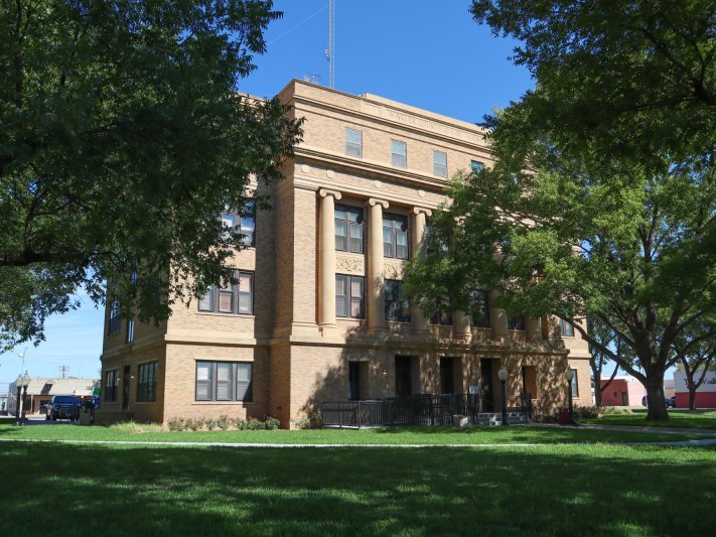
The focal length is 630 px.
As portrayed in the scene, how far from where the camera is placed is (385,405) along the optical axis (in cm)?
2692

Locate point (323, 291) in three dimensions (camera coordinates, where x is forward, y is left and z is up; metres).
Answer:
(28.80, 1.56, -1.06)

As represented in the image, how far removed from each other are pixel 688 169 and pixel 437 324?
69.9ft

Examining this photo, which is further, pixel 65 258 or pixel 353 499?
pixel 65 258

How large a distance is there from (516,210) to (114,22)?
2191 centimetres

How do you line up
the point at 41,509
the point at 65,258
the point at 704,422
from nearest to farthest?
the point at 41,509, the point at 65,258, the point at 704,422

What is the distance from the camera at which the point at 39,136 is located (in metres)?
8.90

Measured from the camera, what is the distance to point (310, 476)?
33.5 feet

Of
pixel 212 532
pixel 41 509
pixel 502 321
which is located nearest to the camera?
pixel 212 532

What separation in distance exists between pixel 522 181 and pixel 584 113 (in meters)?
19.6

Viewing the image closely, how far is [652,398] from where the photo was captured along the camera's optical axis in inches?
1130

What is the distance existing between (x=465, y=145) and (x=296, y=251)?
1270 centimetres

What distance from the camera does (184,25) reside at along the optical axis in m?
11.7

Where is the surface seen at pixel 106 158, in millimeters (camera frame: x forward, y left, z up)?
(10860, 4347, 1895)

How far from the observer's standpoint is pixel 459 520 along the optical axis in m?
6.67

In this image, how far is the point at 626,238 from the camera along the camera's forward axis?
969 inches

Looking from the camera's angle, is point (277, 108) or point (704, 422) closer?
point (277, 108)

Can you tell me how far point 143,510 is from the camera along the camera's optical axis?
23.8ft

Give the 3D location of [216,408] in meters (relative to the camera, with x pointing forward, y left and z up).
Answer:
(27.49, 6.20, -6.11)

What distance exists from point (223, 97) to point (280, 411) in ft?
63.4

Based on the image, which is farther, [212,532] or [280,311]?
[280,311]

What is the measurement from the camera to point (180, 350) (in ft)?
88.4

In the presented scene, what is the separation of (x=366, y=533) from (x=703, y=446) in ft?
43.8
